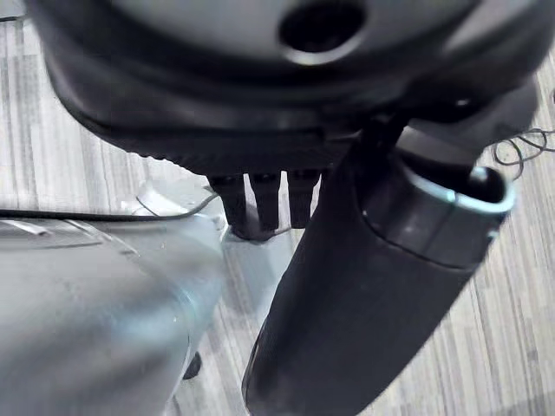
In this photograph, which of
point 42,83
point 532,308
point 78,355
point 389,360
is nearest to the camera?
point 389,360

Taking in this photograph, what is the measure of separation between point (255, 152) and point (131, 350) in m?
0.153

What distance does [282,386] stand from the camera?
9.0 cm

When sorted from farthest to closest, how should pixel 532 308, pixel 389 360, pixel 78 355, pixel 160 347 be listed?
pixel 532 308 → pixel 160 347 → pixel 78 355 → pixel 389 360

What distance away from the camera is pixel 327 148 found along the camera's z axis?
7.2 cm

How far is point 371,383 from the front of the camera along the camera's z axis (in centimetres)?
7.9

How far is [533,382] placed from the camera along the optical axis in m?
0.892

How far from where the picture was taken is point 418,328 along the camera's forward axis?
7.0 centimetres

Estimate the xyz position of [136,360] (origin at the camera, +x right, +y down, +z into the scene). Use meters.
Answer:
(-0.093, 0.086, 0.158)

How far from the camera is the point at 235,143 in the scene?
69mm

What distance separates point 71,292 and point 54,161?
0.680 m

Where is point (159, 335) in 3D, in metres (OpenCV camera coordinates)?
(-0.089, 0.079, 0.177)

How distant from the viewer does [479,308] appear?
0.838 m

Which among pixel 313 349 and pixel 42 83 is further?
pixel 42 83

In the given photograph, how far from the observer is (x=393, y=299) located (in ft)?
0.210

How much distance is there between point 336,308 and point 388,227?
0.091 ft

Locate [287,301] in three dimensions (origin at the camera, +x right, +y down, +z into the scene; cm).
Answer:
(-0.1, 2.7, 8.5)

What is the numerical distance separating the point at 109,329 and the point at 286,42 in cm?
17.1

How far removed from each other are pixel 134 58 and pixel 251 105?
2.3 cm

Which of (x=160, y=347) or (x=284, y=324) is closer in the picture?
(x=284, y=324)

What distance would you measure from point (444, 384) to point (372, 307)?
100.4cm

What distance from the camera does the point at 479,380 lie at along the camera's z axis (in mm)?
842

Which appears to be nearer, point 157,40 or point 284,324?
point 157,40
